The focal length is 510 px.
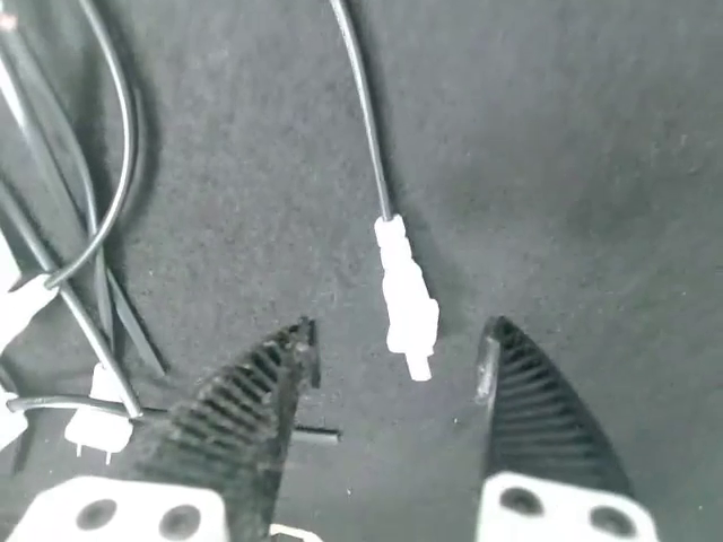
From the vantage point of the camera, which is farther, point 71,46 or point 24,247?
point 24,247

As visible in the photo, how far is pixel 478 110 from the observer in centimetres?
13.6

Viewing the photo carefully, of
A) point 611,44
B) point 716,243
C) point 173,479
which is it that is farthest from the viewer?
point 716,243

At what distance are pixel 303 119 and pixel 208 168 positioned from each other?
3.2 cm

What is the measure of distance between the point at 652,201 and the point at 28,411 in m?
0.25

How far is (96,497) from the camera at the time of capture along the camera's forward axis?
7.3 centimetres

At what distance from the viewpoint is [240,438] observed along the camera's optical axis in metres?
0.09

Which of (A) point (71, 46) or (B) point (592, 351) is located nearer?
(A) point (71, 46)

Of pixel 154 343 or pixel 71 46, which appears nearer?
pixel 71 46

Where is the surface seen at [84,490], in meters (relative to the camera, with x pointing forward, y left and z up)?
(0.074, 0.039, -0.033)

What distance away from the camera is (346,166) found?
5.79 inches

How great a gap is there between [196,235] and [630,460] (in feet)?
0.62

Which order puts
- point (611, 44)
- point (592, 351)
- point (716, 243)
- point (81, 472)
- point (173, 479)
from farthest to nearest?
point (81, 472) > point (592, 351) > point (716, 243) > point (611, 44) > point (173, 479)

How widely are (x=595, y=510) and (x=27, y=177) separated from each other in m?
0.17

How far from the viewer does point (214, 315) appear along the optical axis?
0.18 m

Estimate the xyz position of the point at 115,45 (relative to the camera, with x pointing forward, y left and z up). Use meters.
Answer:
(0.132, 0.061, 0.056)

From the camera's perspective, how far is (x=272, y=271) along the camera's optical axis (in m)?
0.17

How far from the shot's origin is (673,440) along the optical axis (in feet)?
0.65

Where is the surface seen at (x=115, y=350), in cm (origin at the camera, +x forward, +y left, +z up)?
(19.5, 9.0, -3.3)

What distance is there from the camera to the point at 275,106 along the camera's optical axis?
13.9cm

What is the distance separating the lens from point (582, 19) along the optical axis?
0.12 m

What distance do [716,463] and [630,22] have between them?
0.584ft

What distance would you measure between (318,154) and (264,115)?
0.02 meters
